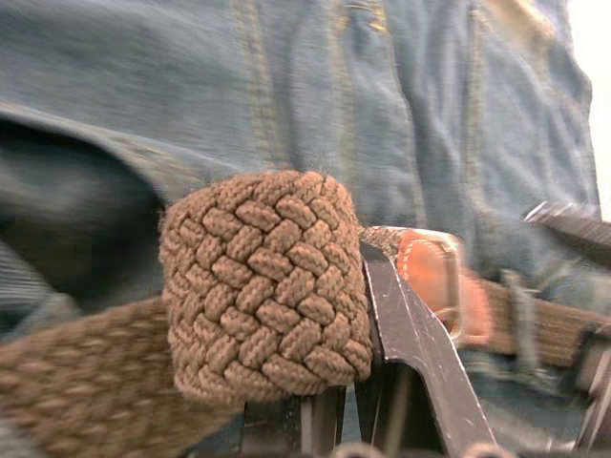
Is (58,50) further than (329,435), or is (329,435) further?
(58,50)

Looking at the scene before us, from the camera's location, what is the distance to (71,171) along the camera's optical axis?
103 millimetres

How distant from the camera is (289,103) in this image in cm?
15.6

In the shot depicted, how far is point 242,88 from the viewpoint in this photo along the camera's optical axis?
0.480 feet

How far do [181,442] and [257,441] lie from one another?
2.6 centimetres

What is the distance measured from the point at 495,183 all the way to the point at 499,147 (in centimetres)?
3.3

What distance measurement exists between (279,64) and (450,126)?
113 mm

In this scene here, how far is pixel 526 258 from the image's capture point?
0.21m

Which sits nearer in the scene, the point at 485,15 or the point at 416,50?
the point at 416,50

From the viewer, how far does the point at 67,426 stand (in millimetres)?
65

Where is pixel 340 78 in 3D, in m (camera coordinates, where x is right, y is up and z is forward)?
(0.016, 0.069, 0.171)

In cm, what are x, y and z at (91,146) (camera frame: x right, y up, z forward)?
(-6.1, 2.4, 10.6)

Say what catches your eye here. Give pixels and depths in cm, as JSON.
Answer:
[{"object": "braided belt", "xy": [263, 287], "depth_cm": 5.8}]

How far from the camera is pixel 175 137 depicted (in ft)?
0.42

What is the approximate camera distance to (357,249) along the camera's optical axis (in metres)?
0.07

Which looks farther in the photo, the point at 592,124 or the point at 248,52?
the point at 592,124

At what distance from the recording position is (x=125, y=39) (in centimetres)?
12.5

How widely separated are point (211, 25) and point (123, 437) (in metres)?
0.14
